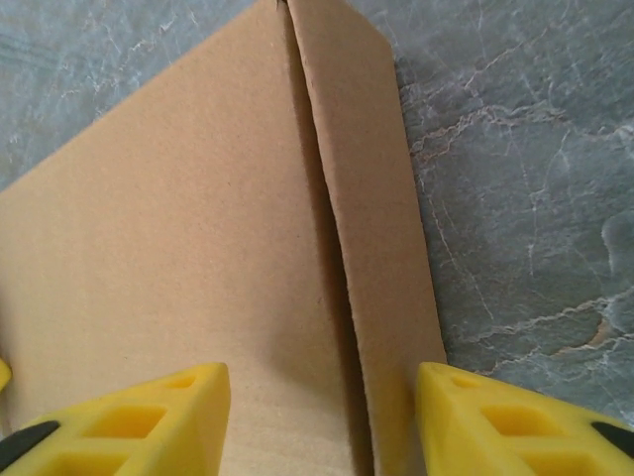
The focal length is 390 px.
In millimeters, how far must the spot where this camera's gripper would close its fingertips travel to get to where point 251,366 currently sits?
22

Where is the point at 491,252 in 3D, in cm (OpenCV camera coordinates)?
(5.1, 0.5, 11.6)

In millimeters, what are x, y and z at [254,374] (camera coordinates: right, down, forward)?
(-18, 37, 103)

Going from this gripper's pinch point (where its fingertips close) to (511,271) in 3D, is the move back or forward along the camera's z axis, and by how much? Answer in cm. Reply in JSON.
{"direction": "forward", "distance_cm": 2.0}

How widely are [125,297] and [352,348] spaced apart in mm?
96

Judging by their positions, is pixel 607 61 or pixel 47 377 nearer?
pixel 607 61

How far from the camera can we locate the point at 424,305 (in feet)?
0.38

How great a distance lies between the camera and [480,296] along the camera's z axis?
4.68 inches

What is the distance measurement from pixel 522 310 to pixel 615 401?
3.0 cm

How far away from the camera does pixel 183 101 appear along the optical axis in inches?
4.27

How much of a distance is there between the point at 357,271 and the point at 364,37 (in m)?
0.07

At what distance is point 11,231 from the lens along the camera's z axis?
0.673 feet

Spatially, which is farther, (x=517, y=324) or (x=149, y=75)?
(x=149, y=75)

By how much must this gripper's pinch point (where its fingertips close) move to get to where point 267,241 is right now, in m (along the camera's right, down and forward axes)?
(-0.013, -0.034, 0.002)

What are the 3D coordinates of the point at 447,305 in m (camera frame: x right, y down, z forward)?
(0.041, 0.023, 0.125)

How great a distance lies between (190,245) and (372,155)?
0.06 meters

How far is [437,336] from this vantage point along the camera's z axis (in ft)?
0.40

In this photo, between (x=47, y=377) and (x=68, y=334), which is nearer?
(x=68, y=334)

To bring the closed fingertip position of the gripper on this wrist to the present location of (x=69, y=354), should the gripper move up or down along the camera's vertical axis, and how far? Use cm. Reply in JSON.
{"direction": "down", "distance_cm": 2.1}

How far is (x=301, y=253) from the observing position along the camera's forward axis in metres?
0.09

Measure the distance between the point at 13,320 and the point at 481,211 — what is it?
25.8cm

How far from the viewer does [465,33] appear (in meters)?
0.12

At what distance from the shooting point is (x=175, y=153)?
11.3 centimetres

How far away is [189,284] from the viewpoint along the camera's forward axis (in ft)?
0.38

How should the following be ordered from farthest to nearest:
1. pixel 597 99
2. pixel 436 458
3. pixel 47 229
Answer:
pixel 47 229, pixel 597 99, pixel 436 458

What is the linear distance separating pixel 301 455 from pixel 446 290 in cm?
6.5

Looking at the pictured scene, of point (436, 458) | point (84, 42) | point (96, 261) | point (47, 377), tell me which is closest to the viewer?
point (436, 458)
